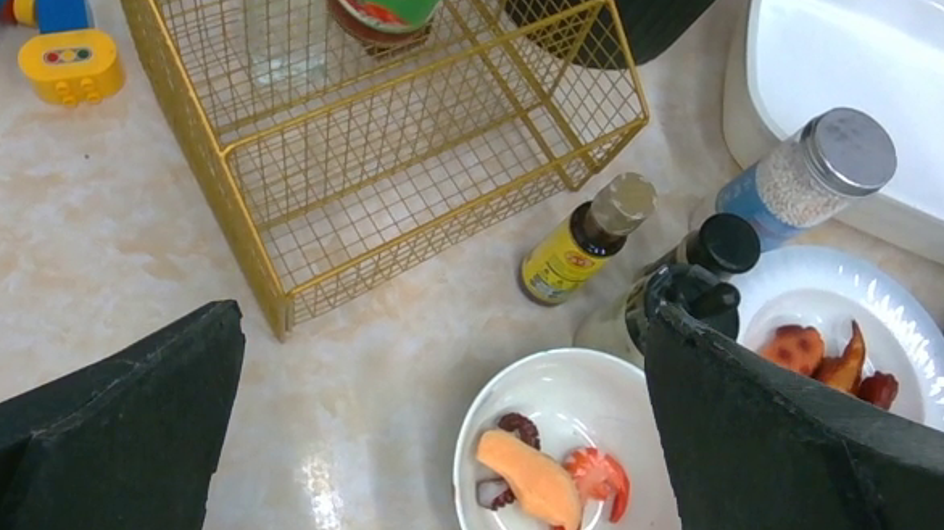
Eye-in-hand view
A speaker who always confuses left and right asks for 'the right one' of the bottle at (583, 242) and the silver-lidded jar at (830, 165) in this picture. Which do they actually want, the bottle at (583, 242) or the silver-lidded jar?
The bottle

If I stand where the camera is, which way do I move my hand to go from the bottle at (583, 242) to the silver-lidded jar, left or right?
Right

